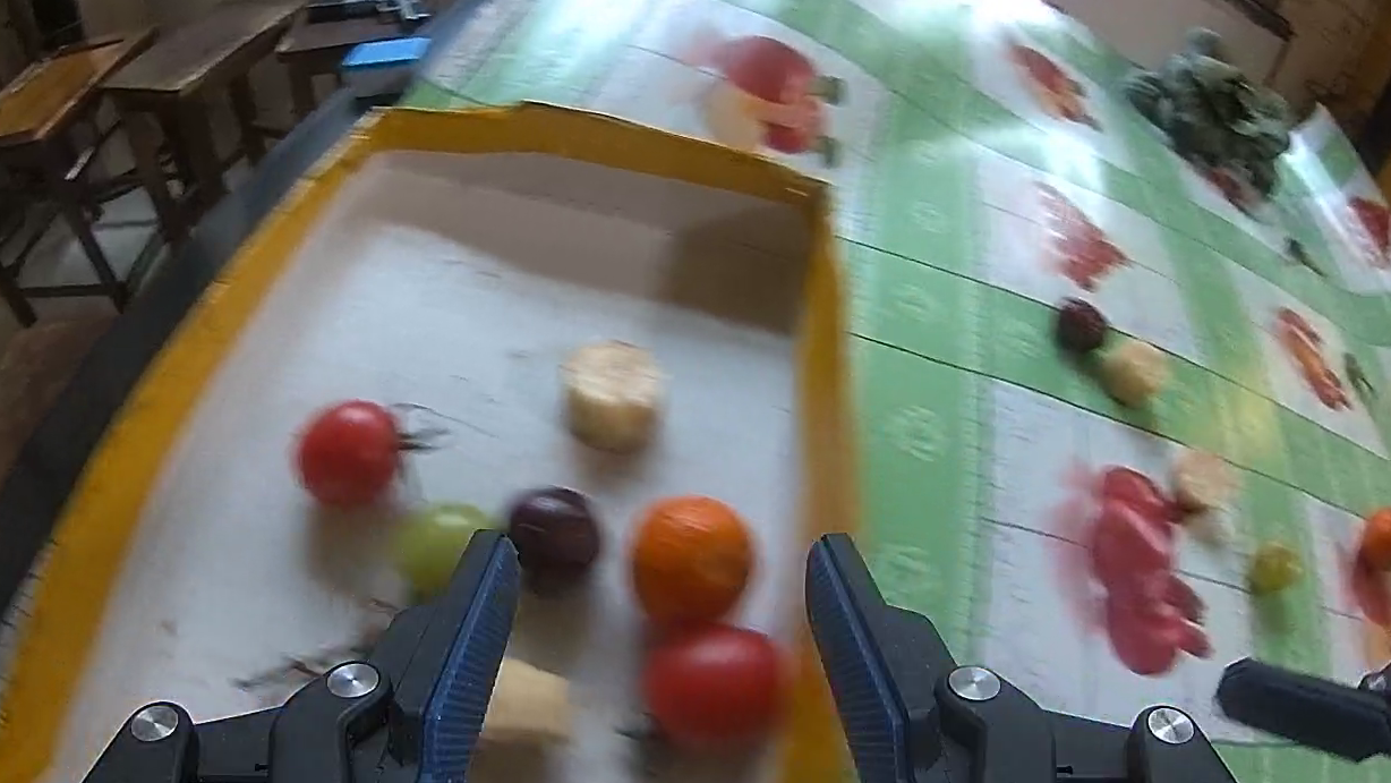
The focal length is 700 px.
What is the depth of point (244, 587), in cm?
16.7
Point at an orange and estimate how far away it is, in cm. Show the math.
Position in the image: (696, 552)
Edges: (692, 496), (692, 621)
Span in the image = 621 - 496 = 125 px
Physical span ≈ 3.1 cm
Distance from the camera = focal length × physical span / span in the image = 700 × 3.1 / 125 = 17.4 cm
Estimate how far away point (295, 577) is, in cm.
17.2
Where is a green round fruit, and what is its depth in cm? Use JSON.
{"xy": [431, 542], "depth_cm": 16.4}
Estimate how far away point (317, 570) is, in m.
0.175
